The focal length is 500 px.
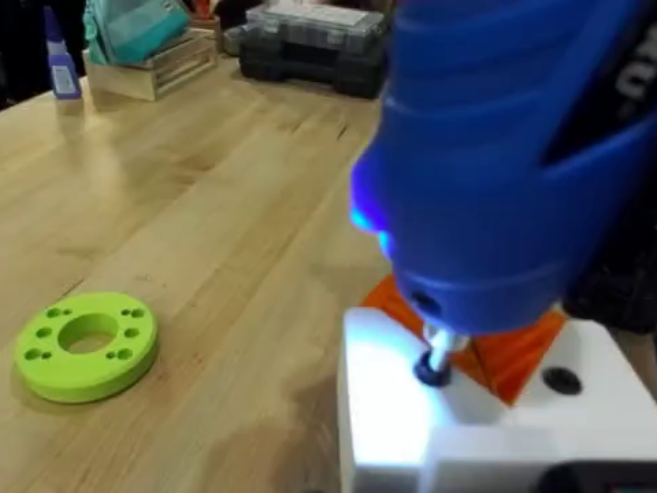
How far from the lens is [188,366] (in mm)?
349

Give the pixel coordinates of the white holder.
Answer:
[393,412]

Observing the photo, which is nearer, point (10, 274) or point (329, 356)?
point (329, 356)

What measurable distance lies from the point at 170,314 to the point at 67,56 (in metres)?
0.475

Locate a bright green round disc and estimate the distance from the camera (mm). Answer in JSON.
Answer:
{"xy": [86, 347], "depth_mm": 349}

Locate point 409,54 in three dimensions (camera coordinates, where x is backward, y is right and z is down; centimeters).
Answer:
(-10.8, 1.8, -4.1)

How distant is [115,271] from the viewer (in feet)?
1.382

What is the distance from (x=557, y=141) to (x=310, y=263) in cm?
35.9

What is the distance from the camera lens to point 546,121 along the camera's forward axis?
98 millimetres

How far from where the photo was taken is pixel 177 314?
38.8 centimetres

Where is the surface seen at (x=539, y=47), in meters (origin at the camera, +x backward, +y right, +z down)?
(-0.093, 0.039, -0.037)

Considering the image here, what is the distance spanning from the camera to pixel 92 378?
1.018 feet

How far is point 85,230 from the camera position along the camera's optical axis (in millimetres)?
463

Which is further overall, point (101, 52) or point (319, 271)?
point (101, 52)

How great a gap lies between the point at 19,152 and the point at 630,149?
629mm

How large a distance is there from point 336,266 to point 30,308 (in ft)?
0.815

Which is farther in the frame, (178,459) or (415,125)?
(178,459)

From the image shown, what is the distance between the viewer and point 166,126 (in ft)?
2.145

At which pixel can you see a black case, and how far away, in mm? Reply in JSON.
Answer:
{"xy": [312, 43], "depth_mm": 777}

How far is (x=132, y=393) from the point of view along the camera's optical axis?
1.071ft
